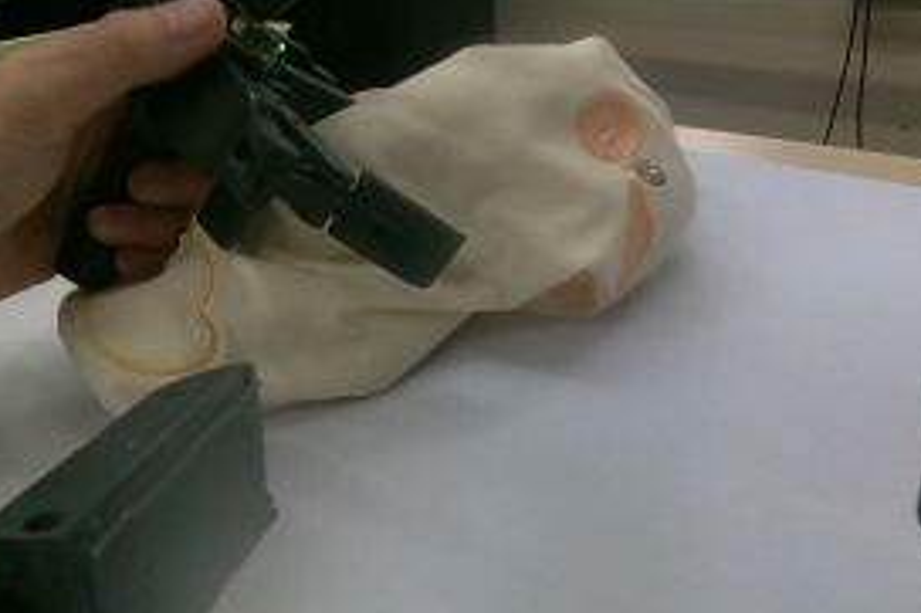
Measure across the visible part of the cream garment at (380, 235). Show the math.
Actual size ~ 22.8 cm
Opposite edges: (66, 348), (672, 131)
Apparent size = sqrt((672 - 66)**2 + (348 - 131)**2) = 644 px
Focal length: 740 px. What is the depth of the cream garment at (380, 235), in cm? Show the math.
Distance = focal length * actual size / apparent size = 740 * 22.8 / 644 = 26.2 cm
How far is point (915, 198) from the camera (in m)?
0.375
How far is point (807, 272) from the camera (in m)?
0.320
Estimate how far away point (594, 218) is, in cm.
26.1
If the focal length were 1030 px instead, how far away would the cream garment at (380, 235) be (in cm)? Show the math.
Distance = focal length * actual size / apparent size = 1030 * 22.8 / 644 = 36.5 cm
